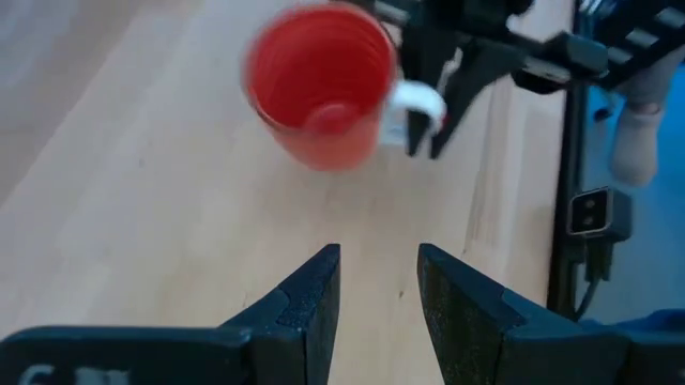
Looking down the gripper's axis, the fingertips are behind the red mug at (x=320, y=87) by 5.7 inches.
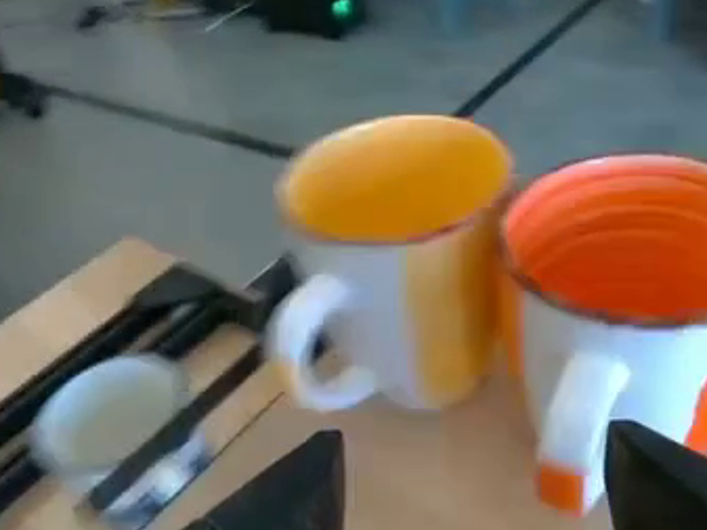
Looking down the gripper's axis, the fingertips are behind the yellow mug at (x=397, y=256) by 5.3 inches.
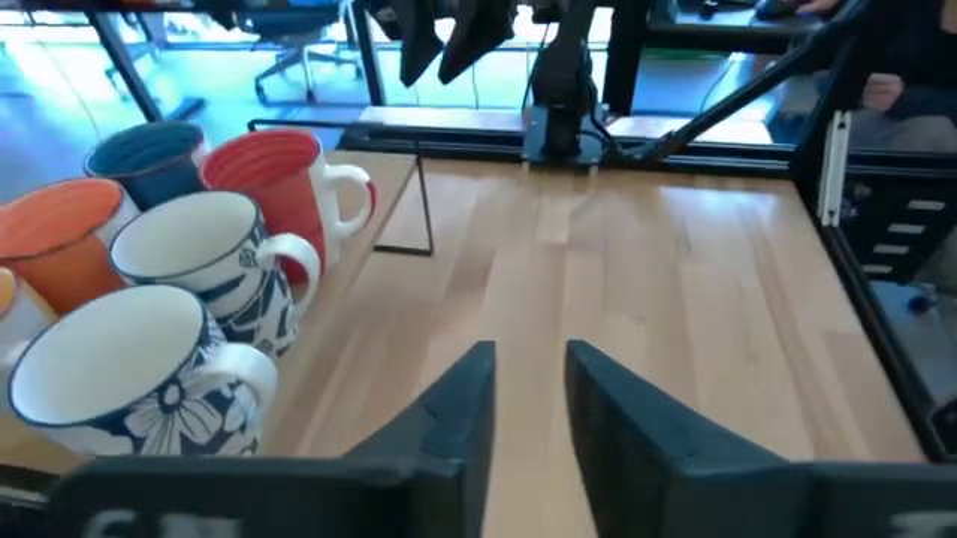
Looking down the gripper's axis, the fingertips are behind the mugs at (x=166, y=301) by 5.3 inches.
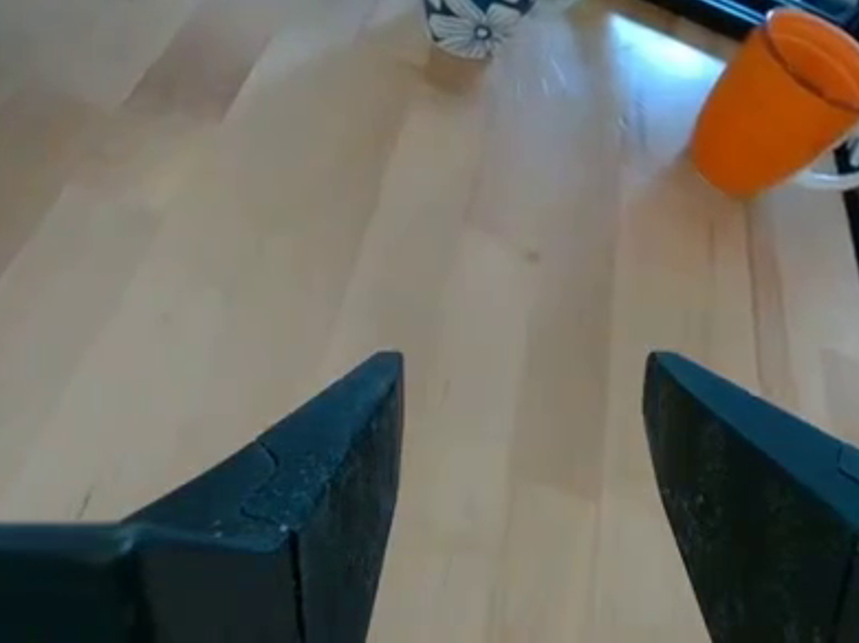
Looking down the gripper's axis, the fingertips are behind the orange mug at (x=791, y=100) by 13.2 inches.
